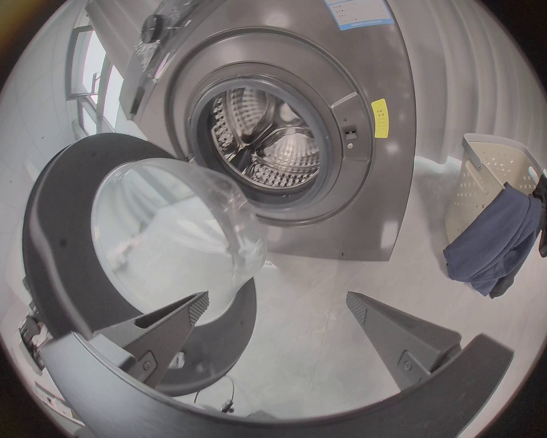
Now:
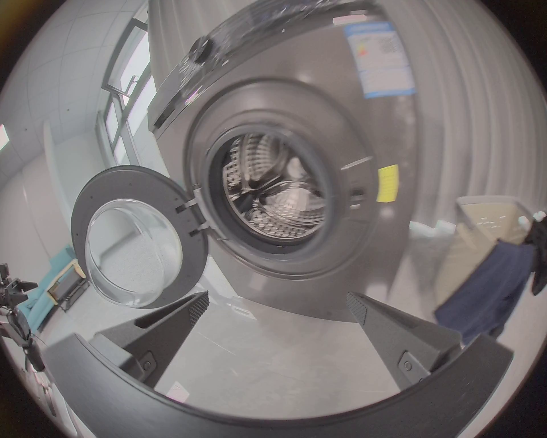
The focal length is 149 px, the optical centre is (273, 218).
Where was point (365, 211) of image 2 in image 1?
[361, 149]
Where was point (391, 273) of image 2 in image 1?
[400, 209]
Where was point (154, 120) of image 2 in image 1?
[129, 107]
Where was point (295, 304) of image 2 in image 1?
[310, 248]
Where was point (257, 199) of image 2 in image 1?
[255, 153]
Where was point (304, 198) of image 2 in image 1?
[302, 142]
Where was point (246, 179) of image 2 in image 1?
[239, 135]
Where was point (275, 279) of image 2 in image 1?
[287, 228]
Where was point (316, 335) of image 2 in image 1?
[333, 274]
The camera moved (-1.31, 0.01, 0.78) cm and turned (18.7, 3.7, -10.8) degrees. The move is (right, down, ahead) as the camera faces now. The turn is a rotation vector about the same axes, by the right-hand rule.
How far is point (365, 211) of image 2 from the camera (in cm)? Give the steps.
In image 1: (361, 149)
Lens distortion: too large to triangulate
Depth by eye: about 22.2 cm
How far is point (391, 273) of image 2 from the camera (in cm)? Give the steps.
In image 1: (400, 209)
Lens distortion: too large to triangulate
Depth by eye: about 25.1 cm
